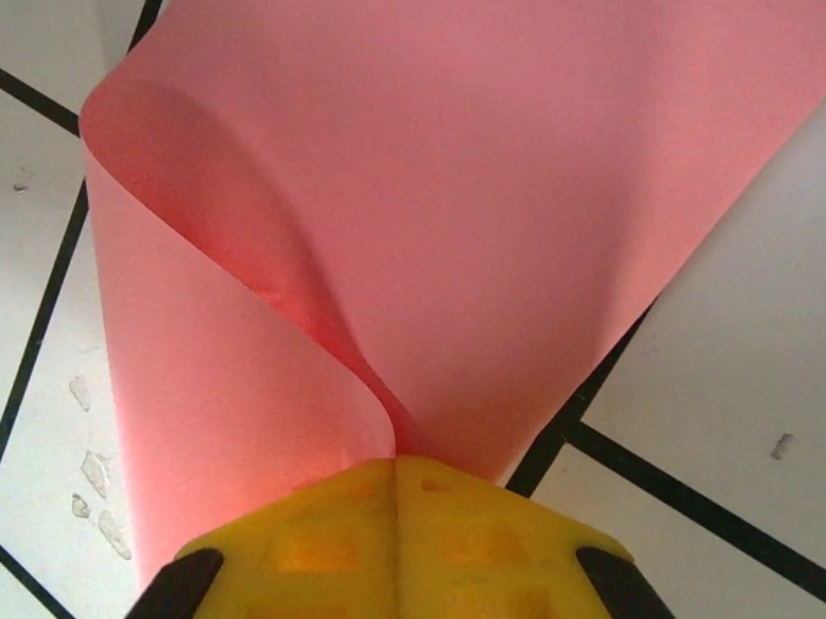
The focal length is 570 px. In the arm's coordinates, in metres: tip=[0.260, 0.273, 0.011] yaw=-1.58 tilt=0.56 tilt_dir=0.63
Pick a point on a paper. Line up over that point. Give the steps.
Paper: pixel (498, 143)
Where the gripper would land: (399, 483)
Error right in the image ≈ 0.019 m
Error up in the image ≈ 0.054 m
Image right, in the arm's axes = (cos(yaw), sin(yaw)) = (cos(-1.58), sin(-1.58)) = (-0.009, -1.000)
Image up, in the arm's axes = (-sin(yaw), cos(yaw)) = (1.000, -0.009)
Move = error right × image right + error up × image up = 0.019 × (-0.009, -1.000) + 0.054 × (1.000, -0.009) = (0.054, -0.019) m
New position = tip + move = (0.260, 0.273) + (0.054, -0.019) = (0.314, 0.254) m
Length of the move = √(0.054² + (-0.019)²) = 0.057 m
Lined up to begin with (within 0.02 m)? 0.057 ≥ 0.02, so no
